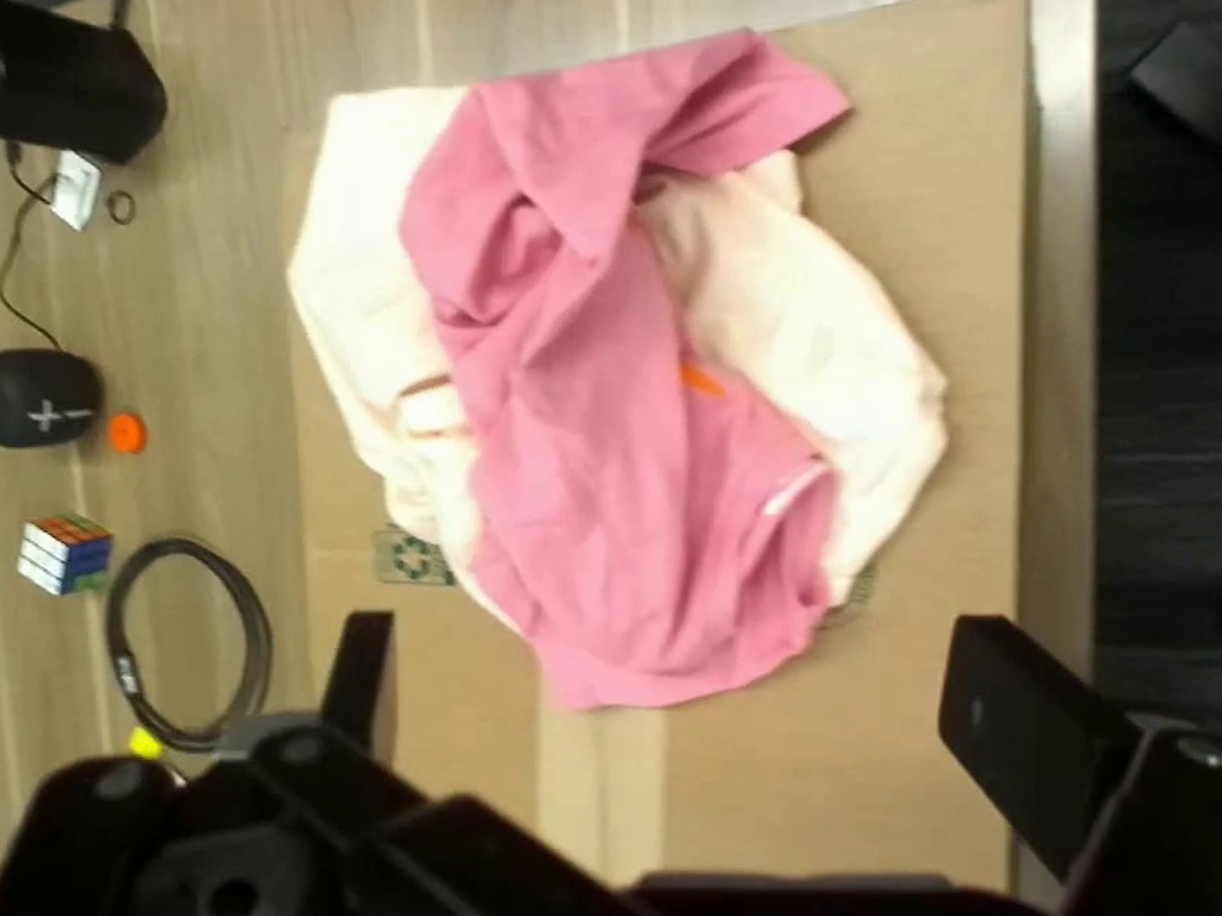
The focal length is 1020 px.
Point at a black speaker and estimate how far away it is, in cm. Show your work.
Pixel: (34, 398)
Endpoints: (34, 348), (34, 447)
Apparent size = 447 − 348 = 99 px
Actual size ≈ 9.4 cm
Depth = focal length × actual size / apparent size = 1020 × 9.4 / 99 = 96.8 cm
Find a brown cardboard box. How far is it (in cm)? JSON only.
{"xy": [812, 796], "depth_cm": 45.5}
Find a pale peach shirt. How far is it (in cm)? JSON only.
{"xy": [819, 313], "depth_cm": 40.4}
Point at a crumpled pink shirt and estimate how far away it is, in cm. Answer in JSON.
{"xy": [602, 488], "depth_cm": 41.1}
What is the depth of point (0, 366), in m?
0.951
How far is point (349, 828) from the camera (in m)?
0.097
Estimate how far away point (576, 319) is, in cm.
37.6
